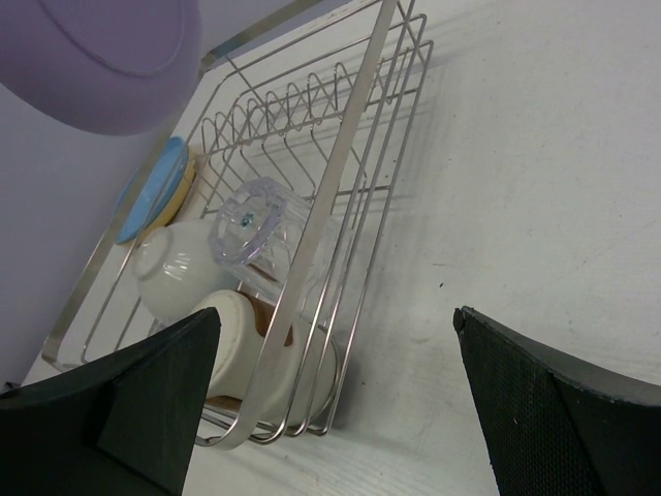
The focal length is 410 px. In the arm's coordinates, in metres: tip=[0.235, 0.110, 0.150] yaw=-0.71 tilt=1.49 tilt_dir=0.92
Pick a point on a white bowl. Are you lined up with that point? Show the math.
White bowl: pixel (176, 269)
Where the gripper would land if lowered vertically: (477, 391)
Gap right in the image ≈ -0.222 m
Gap up in the image ≈ 0.125 m
Image right, in the arm's axes = (cos(yaw), sin(yaw)) = (cos(-0.71), sin(-0.71)) = (0.758, -0.652)
Image up, in the arm's axes = (-sin(yaw), cos(yaw)) = (0.652, 0.758)
Move = gap right × image right + gap up × image up = -0.222 × (0.758, -0.652) + 0.125 × (0.652, 0.758) = (-0.087, 0.239) m
Target = tip + move = (0.235, 0.110) + (-0.087, 0.239) = (0.148, 0.349) m
Distance to move = √((-0.087)² + 0.239²) = 0.254 m
Lined up (within 0.02 m)? 0.254 ≥ 0.02, so no
